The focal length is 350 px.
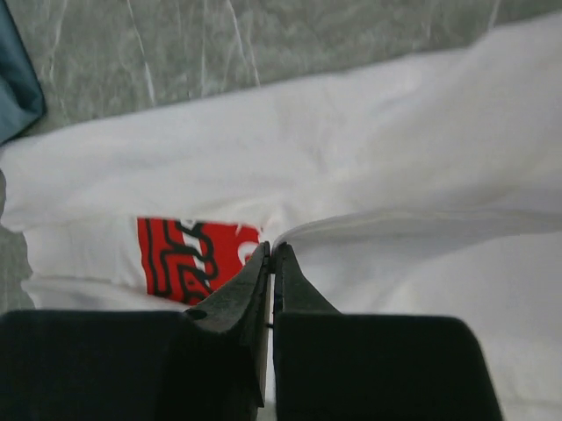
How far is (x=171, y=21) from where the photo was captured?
0.281m

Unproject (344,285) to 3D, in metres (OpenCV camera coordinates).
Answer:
(0.040, 0.055, 0.246)

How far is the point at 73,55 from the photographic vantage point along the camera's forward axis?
0.340 m

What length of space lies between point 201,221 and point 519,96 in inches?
9.64

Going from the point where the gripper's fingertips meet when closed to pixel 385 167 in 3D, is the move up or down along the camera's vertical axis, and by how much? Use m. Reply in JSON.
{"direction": "up", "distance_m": 0.046}

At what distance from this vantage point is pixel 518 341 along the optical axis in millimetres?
211

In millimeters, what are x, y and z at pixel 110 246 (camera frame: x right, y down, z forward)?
(-191, 41, 369)

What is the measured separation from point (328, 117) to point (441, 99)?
2.80 inches

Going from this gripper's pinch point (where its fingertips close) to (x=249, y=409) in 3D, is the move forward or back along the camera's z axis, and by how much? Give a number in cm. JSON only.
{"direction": "back", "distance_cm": 7.2}

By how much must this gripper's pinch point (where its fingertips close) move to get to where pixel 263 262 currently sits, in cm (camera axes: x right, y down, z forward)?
(-0.3, 0.0, -3.2)

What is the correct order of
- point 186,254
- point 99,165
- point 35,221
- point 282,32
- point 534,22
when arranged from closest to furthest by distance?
point 534,22 → point 282,32 → point 186,254 → point 99,165 → point 35,221

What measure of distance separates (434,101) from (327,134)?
70 millimetres

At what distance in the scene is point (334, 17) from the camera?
0.224 m

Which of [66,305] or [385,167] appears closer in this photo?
[385,167]

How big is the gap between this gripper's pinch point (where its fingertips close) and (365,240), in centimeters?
10.6

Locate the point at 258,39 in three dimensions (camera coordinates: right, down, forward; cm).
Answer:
(-2.2, -12.3, 25.0)

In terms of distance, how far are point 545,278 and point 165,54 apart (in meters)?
0.318

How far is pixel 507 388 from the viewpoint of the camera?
0.715 feet

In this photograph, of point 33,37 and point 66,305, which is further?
point 66,305

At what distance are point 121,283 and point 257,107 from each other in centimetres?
25.0

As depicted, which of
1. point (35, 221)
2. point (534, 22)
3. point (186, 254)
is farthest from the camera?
point (35, 221)

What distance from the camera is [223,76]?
269mm

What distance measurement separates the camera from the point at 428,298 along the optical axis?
0.753 feet

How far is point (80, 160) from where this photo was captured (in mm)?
364

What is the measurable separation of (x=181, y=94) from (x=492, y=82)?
22.8 centimetres

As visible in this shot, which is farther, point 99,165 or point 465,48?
point 99,165

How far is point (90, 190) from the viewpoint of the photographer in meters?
0.367
